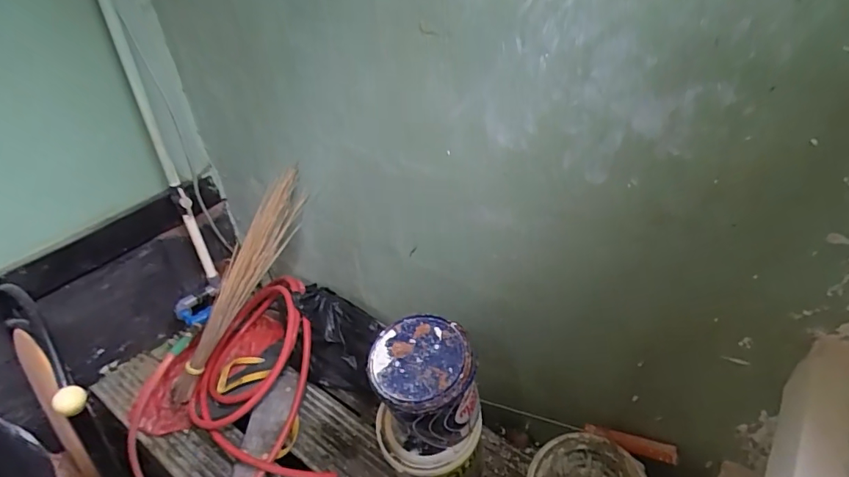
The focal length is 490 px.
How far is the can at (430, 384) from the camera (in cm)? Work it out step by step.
Edge pixels: (423, 314), (423, 454)
Real size ≈ 22.2 cm
Apparent size = 454 - 314 = 140 px
Distance from the camera = focal length × real size / apparent size = 490 × 22.2 / 140 = 77.7 cm
